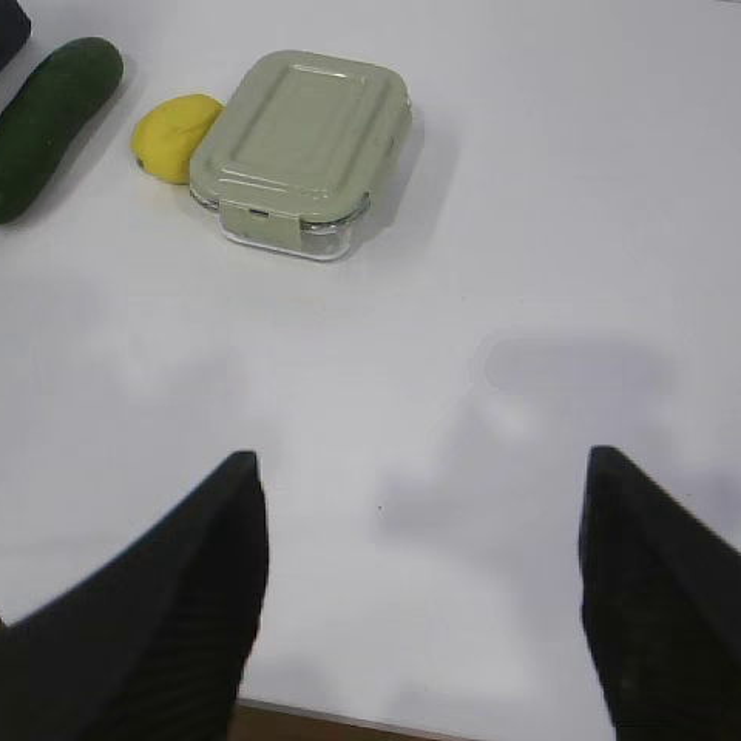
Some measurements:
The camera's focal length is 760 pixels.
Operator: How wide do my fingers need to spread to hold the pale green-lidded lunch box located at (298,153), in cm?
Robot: About 10.5 centimeters
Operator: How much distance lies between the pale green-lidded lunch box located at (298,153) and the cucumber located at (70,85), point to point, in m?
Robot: About 0.179 meters
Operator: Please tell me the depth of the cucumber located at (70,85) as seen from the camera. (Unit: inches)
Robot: About 19.3 inches
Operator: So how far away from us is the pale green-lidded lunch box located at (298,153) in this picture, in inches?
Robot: About 16.8 inches
